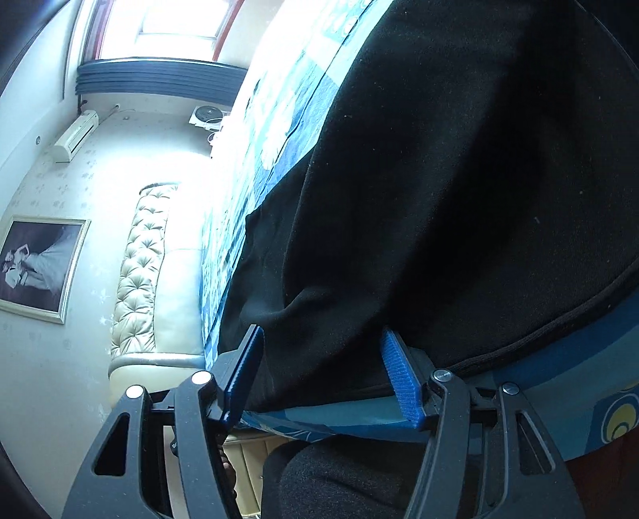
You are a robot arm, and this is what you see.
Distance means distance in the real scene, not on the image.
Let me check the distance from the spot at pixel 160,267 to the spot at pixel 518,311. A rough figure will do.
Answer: 59 in or so.
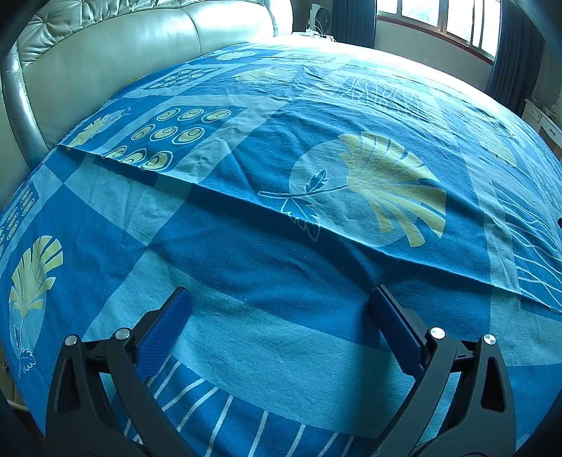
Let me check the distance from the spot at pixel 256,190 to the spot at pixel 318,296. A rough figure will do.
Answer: 3 in or so.
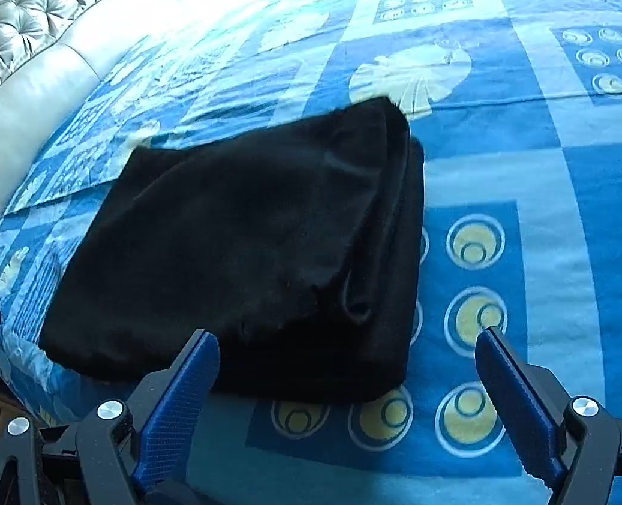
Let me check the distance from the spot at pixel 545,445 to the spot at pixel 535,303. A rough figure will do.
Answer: 5 in or so.
